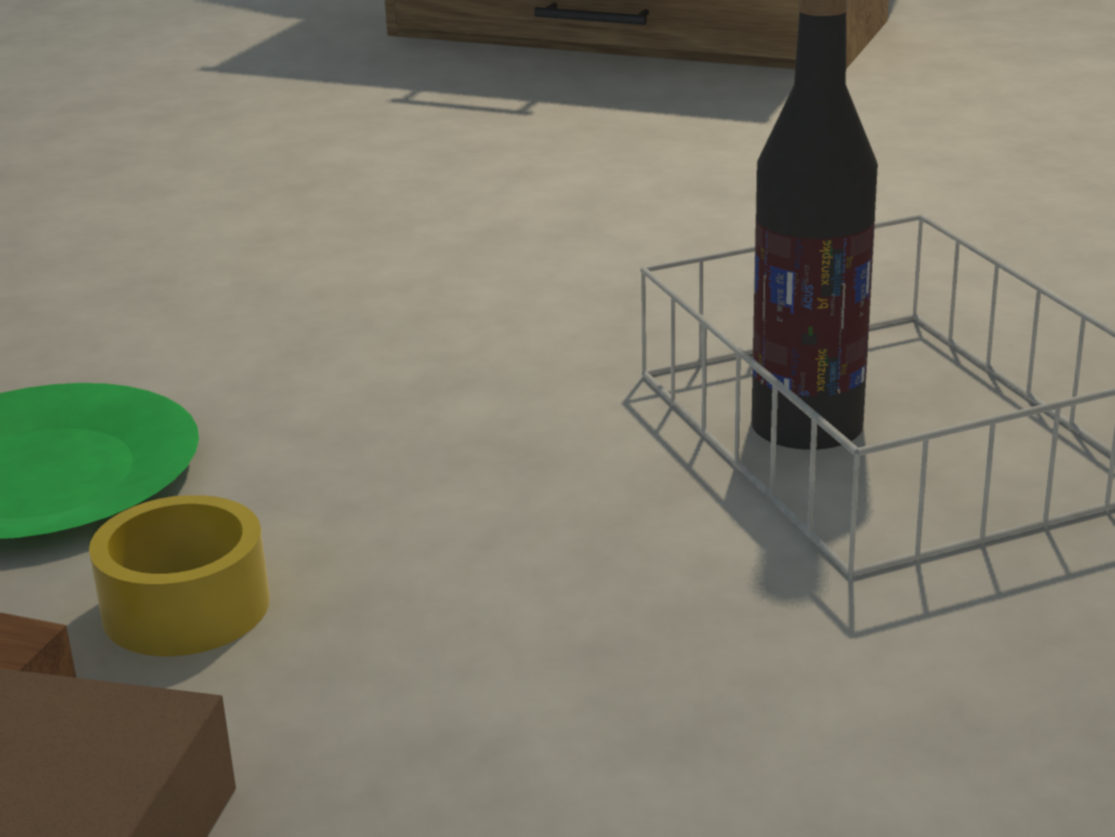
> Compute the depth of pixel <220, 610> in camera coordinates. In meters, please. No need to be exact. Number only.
0.98
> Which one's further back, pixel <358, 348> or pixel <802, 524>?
pixel <358, 348>
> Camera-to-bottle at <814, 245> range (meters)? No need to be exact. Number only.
1.11
